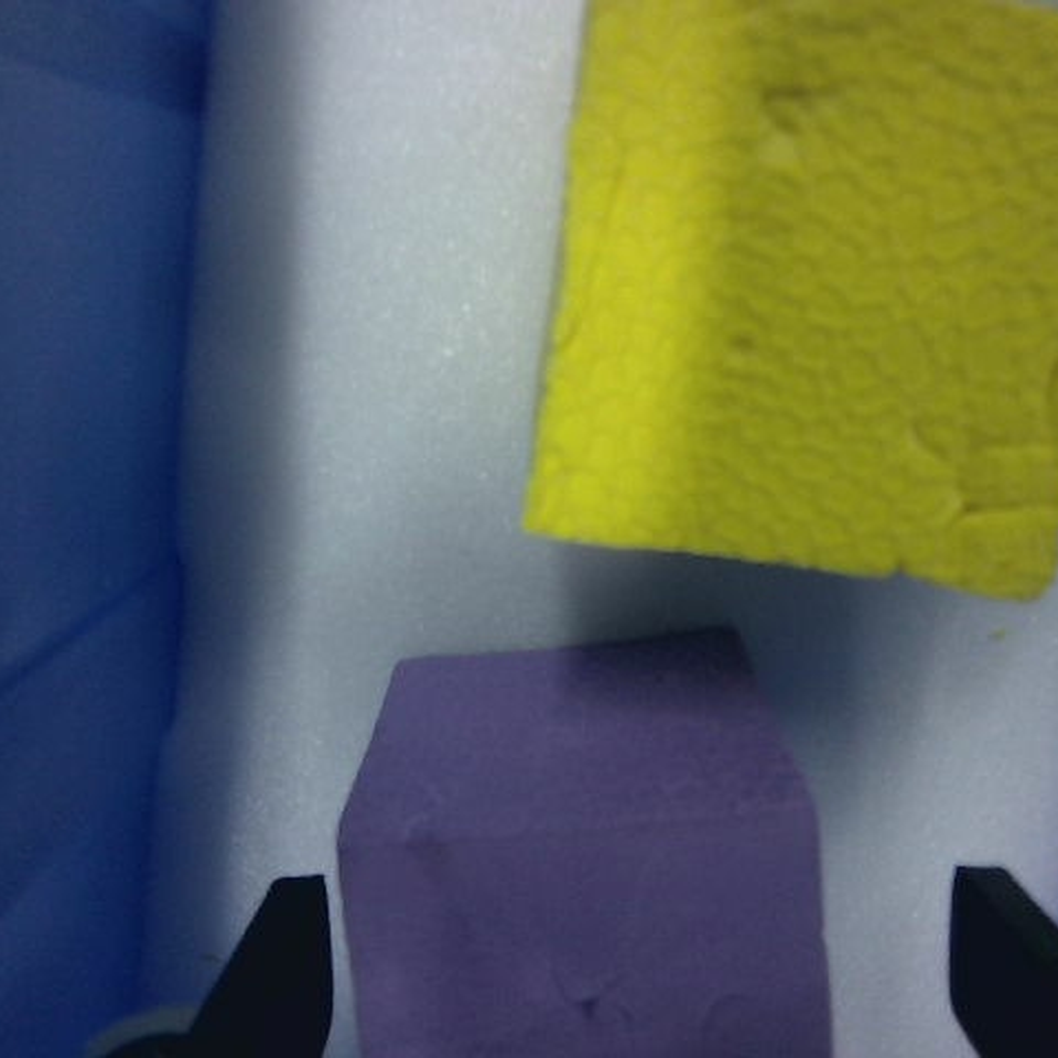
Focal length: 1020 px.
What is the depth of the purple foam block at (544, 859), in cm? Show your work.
True span ~ 5.9 cm
Edges: (341, 874), (818, 841)
Span in pixels = sqrt((818 - 341)**2 + (874 - 841)**2) = 478 px
Distance = focal length * true span / span in pixels = 1020 * 5.9 / 478 = 12.6 cm
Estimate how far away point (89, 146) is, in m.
0.127
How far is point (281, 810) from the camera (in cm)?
18.3
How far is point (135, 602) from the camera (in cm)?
15.8
